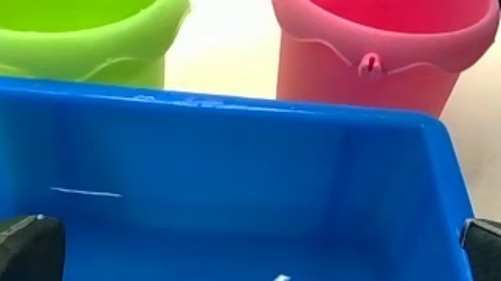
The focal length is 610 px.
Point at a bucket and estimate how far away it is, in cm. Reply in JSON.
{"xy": [363, 47], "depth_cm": 27.9}
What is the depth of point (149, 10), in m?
0.280
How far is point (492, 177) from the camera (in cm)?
34.3
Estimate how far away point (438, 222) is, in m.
0.219
